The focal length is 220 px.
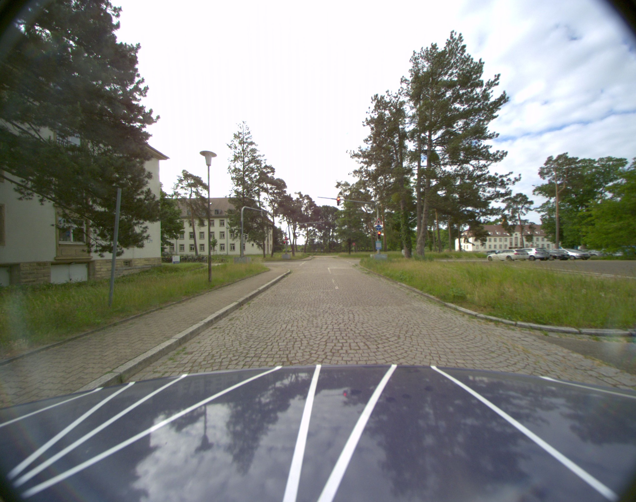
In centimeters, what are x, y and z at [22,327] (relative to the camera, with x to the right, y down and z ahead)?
(-497, 123, 374)

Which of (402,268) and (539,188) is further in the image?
(539,188)

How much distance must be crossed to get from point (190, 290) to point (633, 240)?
119 ft

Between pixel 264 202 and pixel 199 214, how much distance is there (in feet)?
88.6

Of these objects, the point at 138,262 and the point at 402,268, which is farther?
the point at 138,262

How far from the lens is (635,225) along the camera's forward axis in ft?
67.6

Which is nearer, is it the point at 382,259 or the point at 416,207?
the point at 382,259

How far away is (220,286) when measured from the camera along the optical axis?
9449 millimetres

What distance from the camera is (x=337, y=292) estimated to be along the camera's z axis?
8.78 meters

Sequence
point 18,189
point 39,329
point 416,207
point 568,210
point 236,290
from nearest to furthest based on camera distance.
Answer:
point 39,329 → point 236,290 → point 18,189 → point 416,207 → point 568,210

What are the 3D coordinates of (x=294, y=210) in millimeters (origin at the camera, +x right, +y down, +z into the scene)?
(-4789, -8384, 43730)

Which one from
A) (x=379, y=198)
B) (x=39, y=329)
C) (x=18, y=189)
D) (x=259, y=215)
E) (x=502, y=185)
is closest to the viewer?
(x=39, y=329)

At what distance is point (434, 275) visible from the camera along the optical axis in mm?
8573

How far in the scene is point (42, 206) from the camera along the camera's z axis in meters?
13.9

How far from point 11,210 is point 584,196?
3999 inches

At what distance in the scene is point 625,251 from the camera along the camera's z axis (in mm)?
22143

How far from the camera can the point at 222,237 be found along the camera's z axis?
6433cm

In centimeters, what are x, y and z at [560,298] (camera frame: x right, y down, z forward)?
(595, 110, 551)

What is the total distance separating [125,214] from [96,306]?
8.19m

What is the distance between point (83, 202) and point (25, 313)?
8.76 m

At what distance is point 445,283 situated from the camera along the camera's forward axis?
7963 millimetres

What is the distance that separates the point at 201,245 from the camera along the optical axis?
64438mm

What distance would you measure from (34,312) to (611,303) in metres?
12.3
